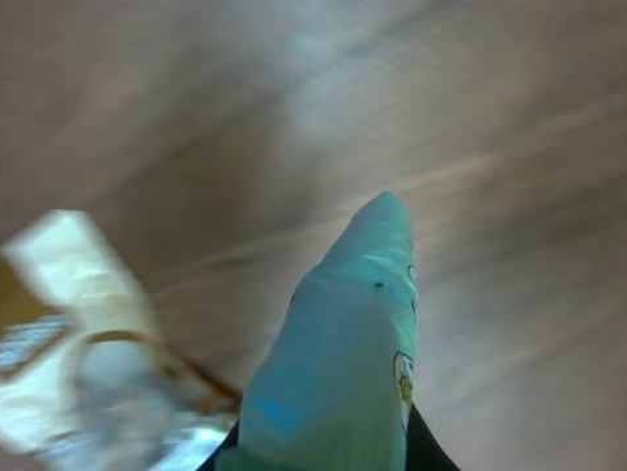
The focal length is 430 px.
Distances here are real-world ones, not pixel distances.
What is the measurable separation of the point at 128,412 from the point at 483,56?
0.33m

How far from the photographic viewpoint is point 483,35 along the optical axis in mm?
264

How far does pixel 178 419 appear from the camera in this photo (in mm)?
285

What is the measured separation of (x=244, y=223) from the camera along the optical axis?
0.933ft

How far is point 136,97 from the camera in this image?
0.26m

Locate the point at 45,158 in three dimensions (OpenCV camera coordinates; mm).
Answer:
(-163, -46, 261)

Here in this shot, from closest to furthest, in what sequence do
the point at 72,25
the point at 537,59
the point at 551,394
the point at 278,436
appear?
the point at 278,436 < the point at 72,25 < the point at 537,59 < the point at 551,394

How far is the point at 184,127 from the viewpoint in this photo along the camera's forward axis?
0.863 ft

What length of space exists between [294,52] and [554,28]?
6.65 inches

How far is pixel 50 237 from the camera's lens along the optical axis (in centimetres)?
26.9

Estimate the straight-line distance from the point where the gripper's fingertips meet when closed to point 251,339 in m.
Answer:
0.22

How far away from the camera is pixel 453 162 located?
0.29 meters

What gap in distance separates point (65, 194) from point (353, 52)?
0.20 m

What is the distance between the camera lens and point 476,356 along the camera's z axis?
1.100ft

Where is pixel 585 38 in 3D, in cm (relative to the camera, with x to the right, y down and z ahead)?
(17.9, -12.9, 27.1)

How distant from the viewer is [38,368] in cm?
27.8

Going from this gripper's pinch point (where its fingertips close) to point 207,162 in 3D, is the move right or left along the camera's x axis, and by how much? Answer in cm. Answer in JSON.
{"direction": "left", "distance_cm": 6.9}

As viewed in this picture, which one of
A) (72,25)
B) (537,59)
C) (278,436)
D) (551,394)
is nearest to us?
(278,436)

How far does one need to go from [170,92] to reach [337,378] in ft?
0.77

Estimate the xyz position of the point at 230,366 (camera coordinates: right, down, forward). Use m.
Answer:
(-0.061, 0.097, 0.315)

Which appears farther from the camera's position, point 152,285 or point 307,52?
point 152,285

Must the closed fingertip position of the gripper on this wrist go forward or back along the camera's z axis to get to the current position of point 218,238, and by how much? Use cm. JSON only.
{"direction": "forward", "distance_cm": 19.1}

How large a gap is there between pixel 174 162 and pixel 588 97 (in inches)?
11.01

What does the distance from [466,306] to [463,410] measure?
0.10 metres

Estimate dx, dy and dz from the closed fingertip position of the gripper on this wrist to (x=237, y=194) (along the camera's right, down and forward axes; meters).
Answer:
(-0.052, -0.061, 0.183)

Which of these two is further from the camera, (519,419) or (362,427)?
(519,419)

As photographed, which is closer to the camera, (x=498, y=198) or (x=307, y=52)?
(x=307, y=52)
